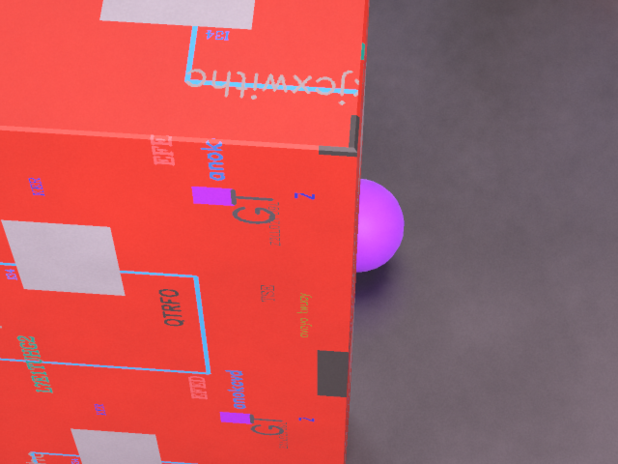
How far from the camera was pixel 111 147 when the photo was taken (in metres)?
0.374

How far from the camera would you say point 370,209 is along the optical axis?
25.52 inches

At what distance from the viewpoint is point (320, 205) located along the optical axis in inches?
15.34

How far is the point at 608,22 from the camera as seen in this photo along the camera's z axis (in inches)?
29.39

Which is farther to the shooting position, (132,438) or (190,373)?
(132,438)

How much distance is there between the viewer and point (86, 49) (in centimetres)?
38.2

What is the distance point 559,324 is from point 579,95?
12.1 cm

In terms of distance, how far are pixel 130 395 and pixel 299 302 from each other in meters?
0.090

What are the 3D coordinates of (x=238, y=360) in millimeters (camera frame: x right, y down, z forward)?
(-21, 38, 470)

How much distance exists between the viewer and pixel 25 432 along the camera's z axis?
1.743 ft

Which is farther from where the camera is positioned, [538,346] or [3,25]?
[538,346]

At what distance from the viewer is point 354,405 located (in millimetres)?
646

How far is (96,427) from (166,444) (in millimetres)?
25

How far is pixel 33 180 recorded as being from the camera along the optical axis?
1.279 feet

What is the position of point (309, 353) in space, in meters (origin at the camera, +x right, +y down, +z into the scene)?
(0.000, 0.036, 0.462)

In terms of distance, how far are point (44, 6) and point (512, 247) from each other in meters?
0.338

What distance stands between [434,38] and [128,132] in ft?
1.286

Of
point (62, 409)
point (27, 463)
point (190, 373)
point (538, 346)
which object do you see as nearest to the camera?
point (190, 373)

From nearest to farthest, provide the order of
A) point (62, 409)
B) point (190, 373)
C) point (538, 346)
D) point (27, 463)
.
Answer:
point (190, 373) < point (62, 409) < point (27, 463) < point (538, 346)

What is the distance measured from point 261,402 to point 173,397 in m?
0.028

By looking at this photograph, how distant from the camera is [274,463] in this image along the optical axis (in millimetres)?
538

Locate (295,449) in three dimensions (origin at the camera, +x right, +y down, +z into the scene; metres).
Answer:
(-0.004, 0.073, 0.526)

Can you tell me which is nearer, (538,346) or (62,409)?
(62,409)
